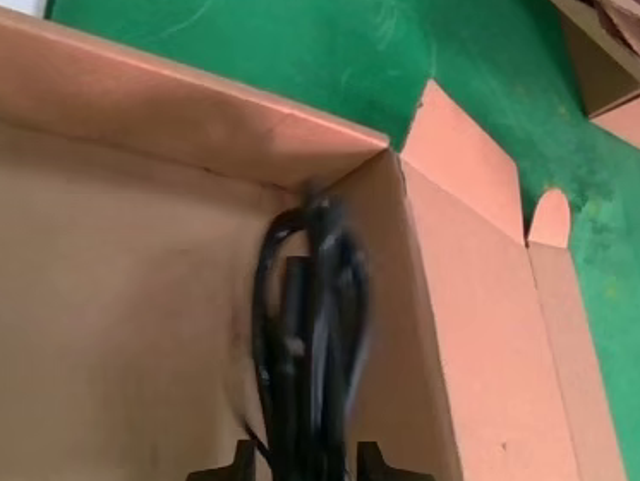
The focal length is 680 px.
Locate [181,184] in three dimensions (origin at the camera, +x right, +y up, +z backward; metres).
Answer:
(-0.055, 0.022, -0.265)

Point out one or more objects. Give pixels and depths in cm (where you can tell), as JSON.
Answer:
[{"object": "cord", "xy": [314, 308]}, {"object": "box floor", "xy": [47, 323], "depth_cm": 21.3}]

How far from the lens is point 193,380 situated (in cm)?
24.1

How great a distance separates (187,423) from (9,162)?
108 mm

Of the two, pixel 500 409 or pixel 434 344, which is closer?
pixel 434 344

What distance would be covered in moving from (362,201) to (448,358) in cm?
7.4

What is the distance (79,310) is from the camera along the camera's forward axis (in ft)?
0.726

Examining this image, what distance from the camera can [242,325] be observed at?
10.34 inches

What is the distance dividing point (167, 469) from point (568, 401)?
0.257 metres

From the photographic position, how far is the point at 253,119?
9.77 inches

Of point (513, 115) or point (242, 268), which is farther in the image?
point (513, 115)

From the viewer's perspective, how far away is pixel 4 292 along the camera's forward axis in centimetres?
20.7

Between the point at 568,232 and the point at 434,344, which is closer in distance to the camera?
the point at 434,344

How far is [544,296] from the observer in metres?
0.415

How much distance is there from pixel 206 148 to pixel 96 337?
0.275ft

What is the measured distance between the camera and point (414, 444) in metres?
0.253

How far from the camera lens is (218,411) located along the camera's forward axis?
0.244 meters

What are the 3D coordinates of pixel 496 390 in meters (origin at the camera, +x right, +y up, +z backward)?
(0.078, -0.067, -0.304)
